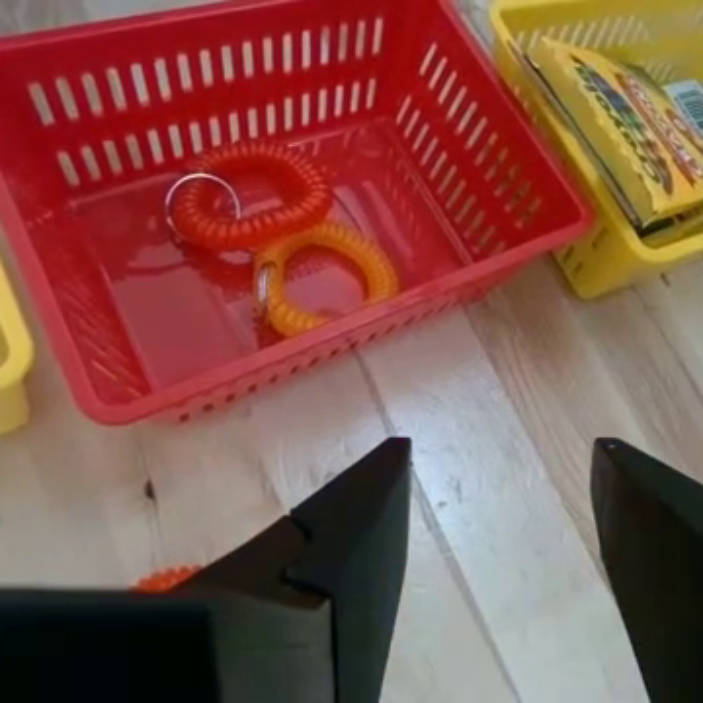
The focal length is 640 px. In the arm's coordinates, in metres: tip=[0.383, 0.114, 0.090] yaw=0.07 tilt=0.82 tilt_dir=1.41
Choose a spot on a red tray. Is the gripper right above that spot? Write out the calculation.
Red tray: at (356, 79)
Going straight down, the gripper lands at: (397, 546)
Offset right in the image ≈ -0.028 m
Offset up in the image ≈ 0.165 m
Image right, in the arm's axes = (cos(yaw), sin(yaw)) = (cos(0.07), sin(0.07)) = (0.998, 0.070)
Image up, in the arm's axes = (-sin(yaw), cos(yaw)) = (-0.070, 0.998)
Move = offset right * image right + offset up * image up = -0.028 * (0.998, 0.070) + 0.165 * (-0.070, 0.998) = (-0.039, 0.163) m
Target = tip + move = (0.383, 0.114) + (-0.039, 0.163) = (0.344, 0.277) m
Length of the move = sqrt((-0.039)^2 + 0.163^2) = 0.168 m
Lined up (within 0.02 m)? 0.168 >= 0.02, so no
